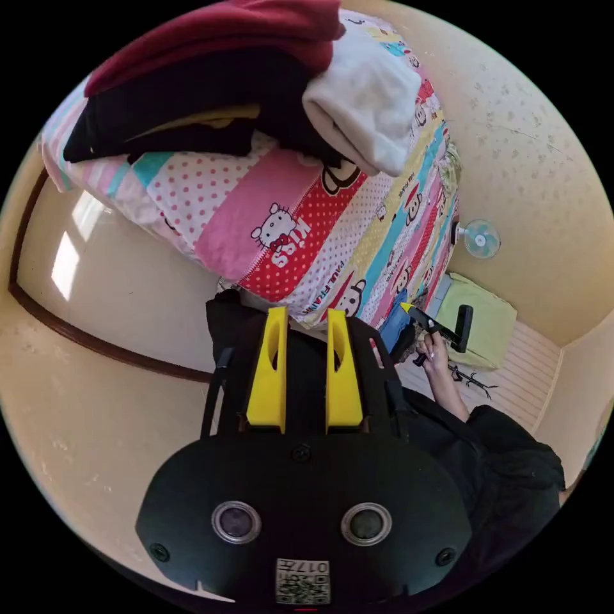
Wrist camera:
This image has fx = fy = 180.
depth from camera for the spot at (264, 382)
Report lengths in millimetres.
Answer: approx. 74 millimetres
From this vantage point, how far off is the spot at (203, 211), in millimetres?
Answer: approx. 192 millimetres
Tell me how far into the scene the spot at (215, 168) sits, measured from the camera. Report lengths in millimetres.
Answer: approx. 175 millimetres
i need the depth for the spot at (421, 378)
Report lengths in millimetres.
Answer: approx. 2032 millimetres
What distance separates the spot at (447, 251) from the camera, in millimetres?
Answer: approx. 1103 millimetres
